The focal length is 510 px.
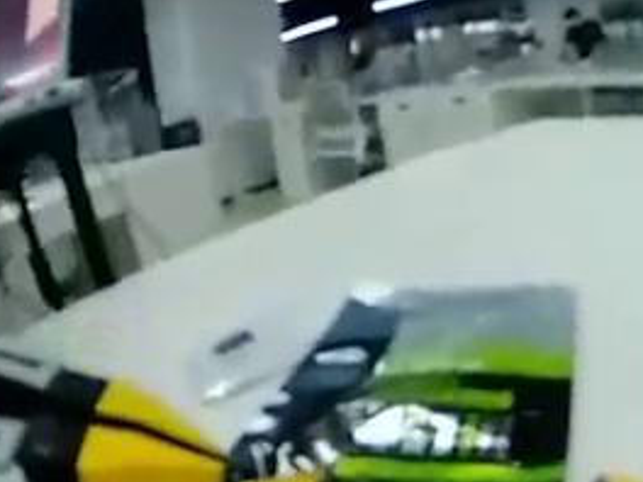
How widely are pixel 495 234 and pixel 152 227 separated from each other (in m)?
1.678

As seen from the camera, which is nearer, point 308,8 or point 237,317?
point 237,317

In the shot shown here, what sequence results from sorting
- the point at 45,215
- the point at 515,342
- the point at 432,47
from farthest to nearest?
the point at 432,47 → the point at 45,215 → the point at 515,342

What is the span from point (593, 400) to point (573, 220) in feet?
0.654

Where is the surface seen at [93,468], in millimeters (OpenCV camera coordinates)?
(-72, 64, 130)

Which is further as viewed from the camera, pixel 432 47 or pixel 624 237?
pixel 432 47

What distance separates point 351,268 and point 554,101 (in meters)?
2.725

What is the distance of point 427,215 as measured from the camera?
40.3 centimetres

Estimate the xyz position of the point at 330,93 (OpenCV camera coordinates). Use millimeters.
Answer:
(26, -960, 3266)

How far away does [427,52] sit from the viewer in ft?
15.870

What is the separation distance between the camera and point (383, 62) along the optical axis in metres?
4.989

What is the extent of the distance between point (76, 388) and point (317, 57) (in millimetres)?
5286

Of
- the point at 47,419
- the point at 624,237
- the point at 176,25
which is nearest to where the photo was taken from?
the point at 47,419

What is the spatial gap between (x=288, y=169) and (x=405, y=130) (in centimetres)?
122.9

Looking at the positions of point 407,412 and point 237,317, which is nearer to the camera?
point 407,412

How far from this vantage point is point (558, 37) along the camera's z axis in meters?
4.348

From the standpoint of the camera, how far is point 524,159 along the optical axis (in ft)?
1.779

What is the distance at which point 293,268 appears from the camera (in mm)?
354

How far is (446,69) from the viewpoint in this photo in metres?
4.821

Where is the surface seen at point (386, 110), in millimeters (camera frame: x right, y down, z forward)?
(346, -742, 2828)

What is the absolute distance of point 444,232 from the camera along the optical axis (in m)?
0.357

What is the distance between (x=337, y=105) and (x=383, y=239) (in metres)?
3.012

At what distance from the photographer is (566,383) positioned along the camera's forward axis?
158 millimetres
